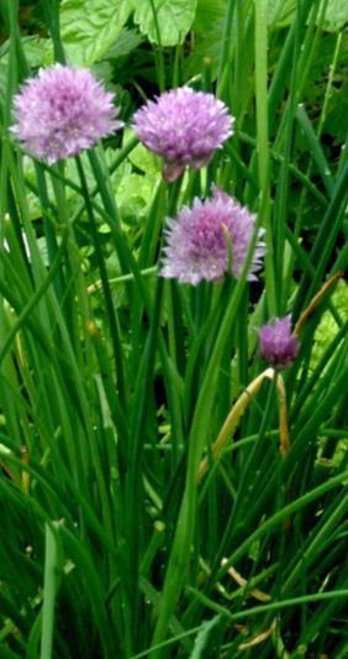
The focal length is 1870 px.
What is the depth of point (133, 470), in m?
0.661
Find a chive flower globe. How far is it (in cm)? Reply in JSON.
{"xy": [62, 113], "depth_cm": 56.1}
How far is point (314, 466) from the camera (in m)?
0.777
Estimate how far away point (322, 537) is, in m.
0.708
